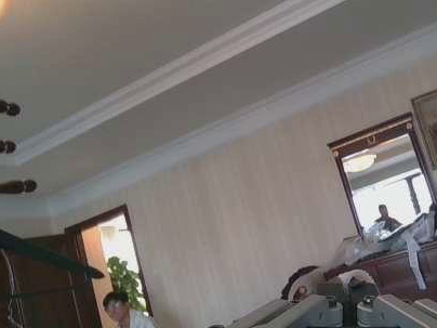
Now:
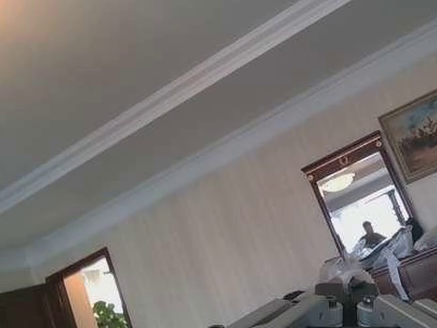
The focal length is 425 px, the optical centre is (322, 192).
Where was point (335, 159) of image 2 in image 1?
[363, 138]
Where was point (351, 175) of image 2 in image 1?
[372, 157]
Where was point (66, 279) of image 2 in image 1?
[84, 232]
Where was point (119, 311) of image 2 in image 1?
[133, 268]
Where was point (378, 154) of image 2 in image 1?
[407, 136]
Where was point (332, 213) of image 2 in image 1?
[354, 192]
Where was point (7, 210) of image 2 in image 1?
[33, 158]
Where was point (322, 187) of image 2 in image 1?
[346, 165]
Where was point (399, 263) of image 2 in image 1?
[419, 248]
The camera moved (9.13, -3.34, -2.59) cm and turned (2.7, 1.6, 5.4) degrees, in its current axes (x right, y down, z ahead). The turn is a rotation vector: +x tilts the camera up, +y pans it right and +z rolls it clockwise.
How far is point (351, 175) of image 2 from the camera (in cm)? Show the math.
Match in image 1: (372, 157)
Lens distortion: small
Without the rotation = (372, 157) rotated by (-2.7, -1.6, -5.4) degrees = (357, 173)
Parallax in x = 357 - 351 = 6 px, too small to triangulate
Estimated depth ≈ 361.7 cm
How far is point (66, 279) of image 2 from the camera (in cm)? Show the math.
Match in image 1: (84, 232)
Lens distortion: small
Without the rotation = (84, 232) rotated by (-2.7, -1.6, -5.4) degrees = (72, 276)
Parallax in x = 72 - 66 = 6 px, too small to triangulate
Estimated depth ≈ 478.7 cm
